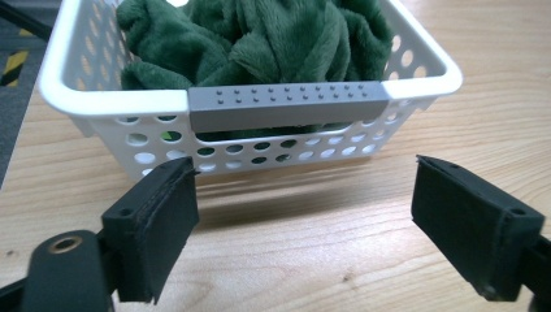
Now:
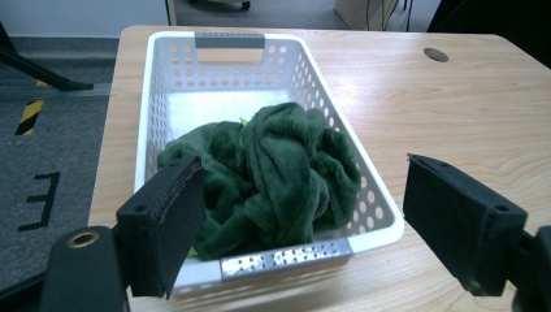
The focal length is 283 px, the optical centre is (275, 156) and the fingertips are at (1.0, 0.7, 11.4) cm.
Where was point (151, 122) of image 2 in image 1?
out of view
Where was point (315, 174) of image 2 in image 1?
[332, 6]
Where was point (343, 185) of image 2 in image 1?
[368, 46]
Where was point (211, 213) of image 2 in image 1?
[189, 82]
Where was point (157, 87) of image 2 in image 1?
out of view
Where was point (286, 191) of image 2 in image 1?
[291, 17]
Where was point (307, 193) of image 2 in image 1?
[322, 21]
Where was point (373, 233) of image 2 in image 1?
[419, 80]
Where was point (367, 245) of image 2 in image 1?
[410, 92]
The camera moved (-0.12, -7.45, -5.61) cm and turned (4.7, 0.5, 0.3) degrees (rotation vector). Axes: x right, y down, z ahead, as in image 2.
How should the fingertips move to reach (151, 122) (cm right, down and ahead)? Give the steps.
Match in image 1: out of view, so can't triangulate
Estimated depth ≈ 23.0 cm
Right of the camera = (x - centre x) × depth / focal length = (151 - 275) × 23.0 / 283 = -10.1 cm
Down from the camera = (y - centre y) × depth / focal length = (122 - 156) × 23.0 / 283 = -2.8 cm
Offset = (right, down, depth) - fingertips = (-10.1, -2.8, 23.0) - (1.0, 0.7, 11.4) = (-11.1, -3.5, 11.6) cm
Between the fingers? no
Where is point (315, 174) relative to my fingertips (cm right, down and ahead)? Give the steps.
Match in image 1: (332, 6)
Lens distortion: small
Corrected for the turn = (332, 6) rotated by (-4.7, -0.5, -0.3) degrees = (327, 35)
Disparity in y = 35 - 174 = -139 px
Pixels from centre = 35 - 156 = -121 px
Depth = (focal length × move down - pixels from centre × move ahead) / disparity = (283 × (-7.45) - (-121) × (-5.61)) / (-139) = (-2108.35 - 678.81) / (-139) = -2787.16 / (-139) = 20.1 cm
Right of the camera = (x - centre x) × depth / focal length = (315 - 275) × 20.1 / 283 = 2.8 cm
Down from the camera = (y - centre y) × depth / focal length = (174 - 156) × 20.1 / 283 = 1.3 cm
Offset = (right, down, depth) - fingertips = (2.8, 1.3, 20.1) - (1.0, 0.7, 11.4) = (1.8, 0.6, 8.7) cm
Between the fingers? no
